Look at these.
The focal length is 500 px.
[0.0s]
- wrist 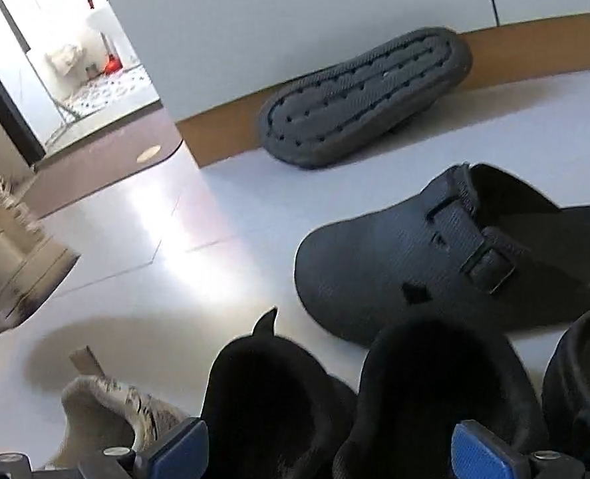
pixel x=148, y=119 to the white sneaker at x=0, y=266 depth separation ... 79 cm.
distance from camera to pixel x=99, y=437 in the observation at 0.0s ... 31 cm.
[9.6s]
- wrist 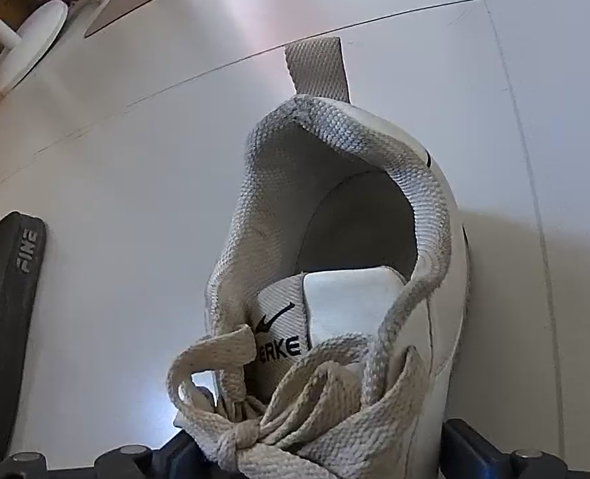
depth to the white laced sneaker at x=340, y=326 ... 13 cm.
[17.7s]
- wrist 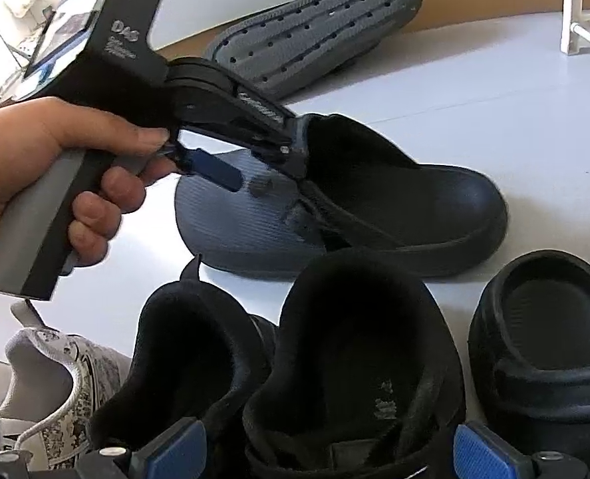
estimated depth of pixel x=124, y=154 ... 26 cm.
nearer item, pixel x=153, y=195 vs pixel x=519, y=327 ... Pixel x=519, y=327.
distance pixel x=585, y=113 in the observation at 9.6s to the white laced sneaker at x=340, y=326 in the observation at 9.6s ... 22 cm.
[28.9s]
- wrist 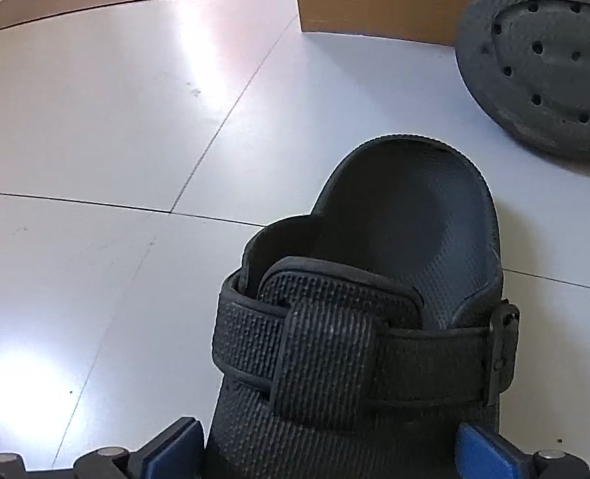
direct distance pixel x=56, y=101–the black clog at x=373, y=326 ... 43 cm.
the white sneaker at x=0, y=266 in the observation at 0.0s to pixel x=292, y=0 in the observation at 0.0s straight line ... 47 cm.
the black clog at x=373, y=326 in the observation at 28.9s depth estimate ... 12 cm.
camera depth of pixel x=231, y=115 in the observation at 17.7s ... 27 cm.
